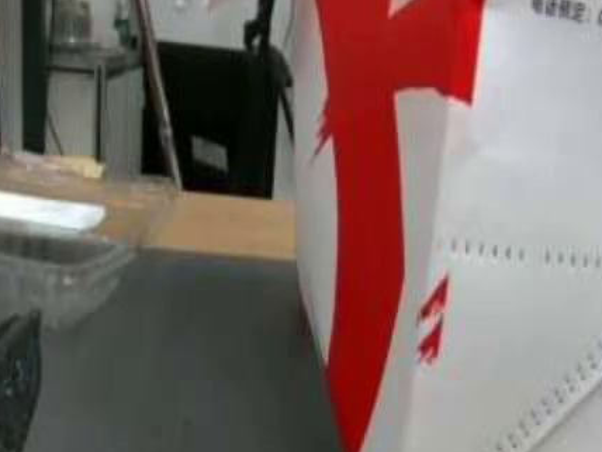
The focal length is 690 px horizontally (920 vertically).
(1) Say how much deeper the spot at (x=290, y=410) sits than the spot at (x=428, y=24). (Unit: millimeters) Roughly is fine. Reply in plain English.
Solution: Around 134 mm, I think.
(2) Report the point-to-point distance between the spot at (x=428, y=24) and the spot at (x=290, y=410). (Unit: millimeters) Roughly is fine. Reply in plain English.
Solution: Best guess: 186 mm.
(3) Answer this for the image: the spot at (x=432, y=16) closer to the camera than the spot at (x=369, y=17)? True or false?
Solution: True.
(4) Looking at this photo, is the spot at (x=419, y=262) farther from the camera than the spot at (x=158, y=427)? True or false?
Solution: False.
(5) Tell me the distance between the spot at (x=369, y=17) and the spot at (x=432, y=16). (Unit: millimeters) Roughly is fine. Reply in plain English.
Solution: Straight line: 42 mm.
